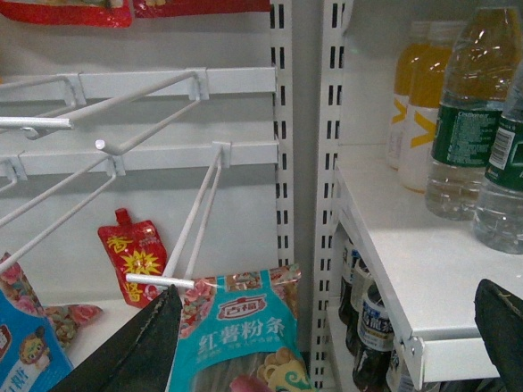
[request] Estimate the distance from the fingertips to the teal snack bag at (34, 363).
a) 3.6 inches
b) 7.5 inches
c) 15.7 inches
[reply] c)
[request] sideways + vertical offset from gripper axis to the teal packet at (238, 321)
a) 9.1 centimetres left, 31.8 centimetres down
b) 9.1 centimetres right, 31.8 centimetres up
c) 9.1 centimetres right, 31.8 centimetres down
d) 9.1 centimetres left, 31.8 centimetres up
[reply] a)
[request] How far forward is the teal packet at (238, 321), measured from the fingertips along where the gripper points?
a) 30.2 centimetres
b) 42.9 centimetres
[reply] a)
